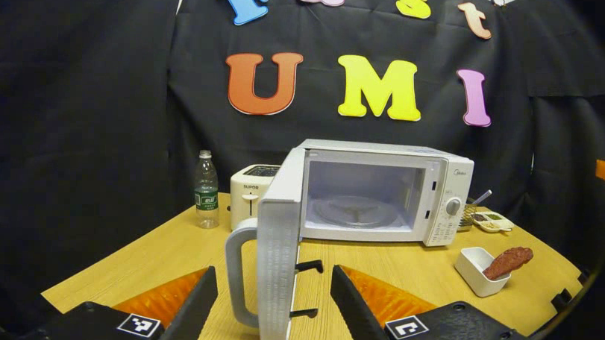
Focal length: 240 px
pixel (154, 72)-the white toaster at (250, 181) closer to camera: The white toaster at (250, 181).
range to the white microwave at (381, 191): 63 centimetres.
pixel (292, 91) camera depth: 87 centimetres.
